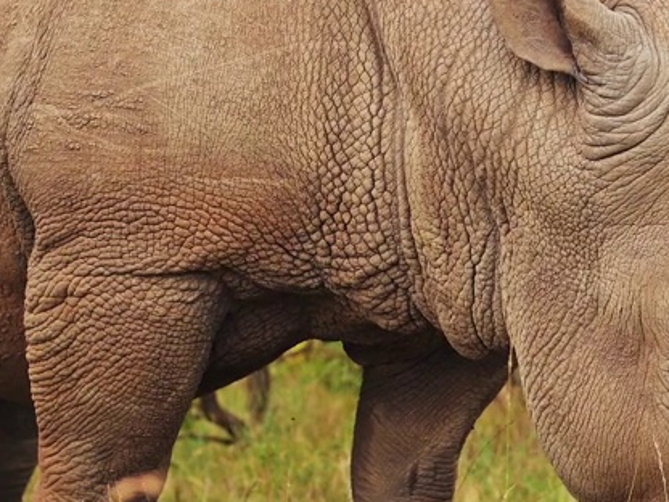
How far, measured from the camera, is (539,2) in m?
10.2

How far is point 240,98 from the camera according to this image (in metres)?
10.7

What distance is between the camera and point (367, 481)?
39.9ft

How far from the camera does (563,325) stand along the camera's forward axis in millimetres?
10450

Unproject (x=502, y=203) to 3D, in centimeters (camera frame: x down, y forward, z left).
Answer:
(-10, 1064, -37)

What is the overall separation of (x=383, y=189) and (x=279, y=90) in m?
0.33

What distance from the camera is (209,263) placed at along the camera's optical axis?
10.9 metres

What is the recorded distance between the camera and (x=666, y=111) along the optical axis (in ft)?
33.3

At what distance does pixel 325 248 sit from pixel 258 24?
54 cm

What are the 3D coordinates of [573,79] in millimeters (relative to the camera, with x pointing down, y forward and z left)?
(-364, 10372, -508)

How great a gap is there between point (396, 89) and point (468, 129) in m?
0.27

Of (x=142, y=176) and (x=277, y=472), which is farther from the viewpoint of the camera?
(x=277, y=472)

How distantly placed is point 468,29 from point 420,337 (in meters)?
1.22

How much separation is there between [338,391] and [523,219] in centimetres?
663

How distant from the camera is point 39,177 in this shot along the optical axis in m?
11.1

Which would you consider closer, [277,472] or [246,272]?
[246,272]

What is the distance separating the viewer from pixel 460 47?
10624 millimetres

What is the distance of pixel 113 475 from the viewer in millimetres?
11355

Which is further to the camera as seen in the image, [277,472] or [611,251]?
[277,472]

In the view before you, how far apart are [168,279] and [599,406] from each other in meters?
1.11

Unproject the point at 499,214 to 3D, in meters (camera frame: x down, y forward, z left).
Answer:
(-0.08, 10.65, -0.36)
